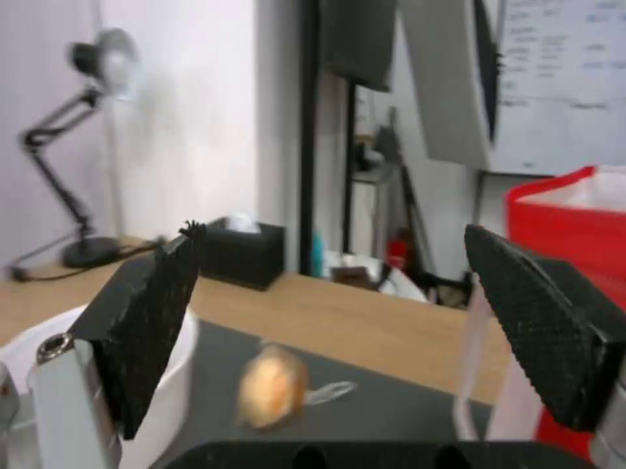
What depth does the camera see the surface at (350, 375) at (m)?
The camera is 0.540 meters from the surface at (350, 375).
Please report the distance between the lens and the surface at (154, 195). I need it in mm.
It's roughly 1019 millimeters from the lens.
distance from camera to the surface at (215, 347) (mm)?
592 millimeters.
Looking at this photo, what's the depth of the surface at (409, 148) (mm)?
Somewhere near 2972 millimeters.
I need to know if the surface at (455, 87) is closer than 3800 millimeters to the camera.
Yes
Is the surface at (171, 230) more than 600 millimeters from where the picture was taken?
Yes
